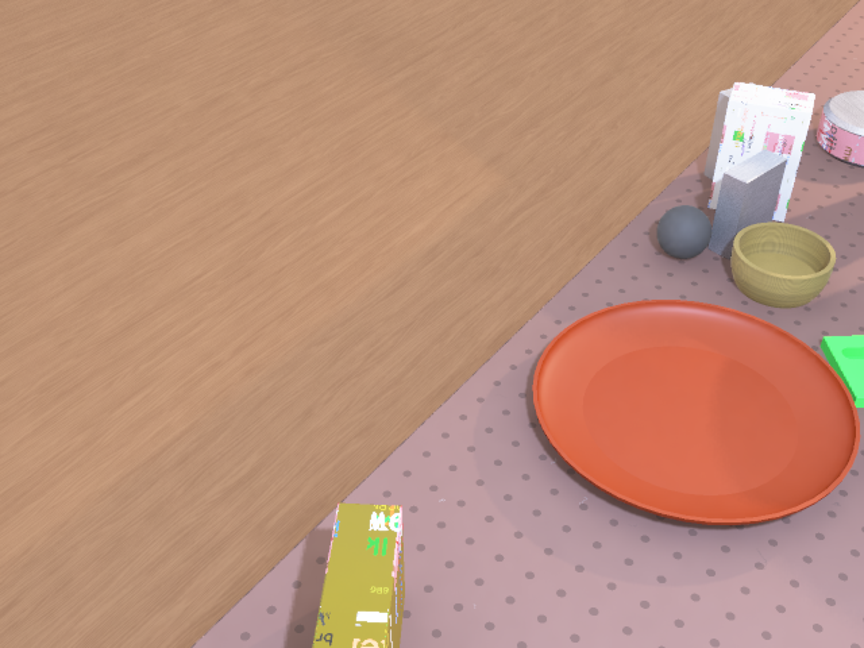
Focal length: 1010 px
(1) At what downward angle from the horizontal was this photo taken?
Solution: 39 deg
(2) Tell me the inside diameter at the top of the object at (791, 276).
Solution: 63 mm
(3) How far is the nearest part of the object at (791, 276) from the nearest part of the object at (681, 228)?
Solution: 18 mm
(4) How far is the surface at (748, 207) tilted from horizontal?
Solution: 89 deg
